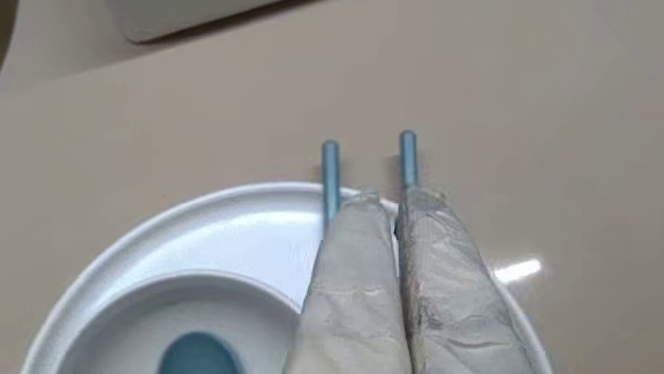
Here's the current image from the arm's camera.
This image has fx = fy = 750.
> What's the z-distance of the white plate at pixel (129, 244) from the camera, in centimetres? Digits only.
33.6
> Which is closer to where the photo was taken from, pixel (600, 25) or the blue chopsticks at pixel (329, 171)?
blue chopsticks at pixel (329, 171)
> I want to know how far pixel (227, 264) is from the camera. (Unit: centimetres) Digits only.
34.2
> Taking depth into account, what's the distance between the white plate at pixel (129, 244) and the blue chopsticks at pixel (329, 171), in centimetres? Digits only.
9.5
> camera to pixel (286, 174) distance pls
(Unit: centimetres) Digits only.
36.5
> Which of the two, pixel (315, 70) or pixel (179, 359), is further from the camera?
pixel (315, 70)
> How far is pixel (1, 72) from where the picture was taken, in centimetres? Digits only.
37.8
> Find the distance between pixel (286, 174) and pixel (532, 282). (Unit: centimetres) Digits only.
12.7
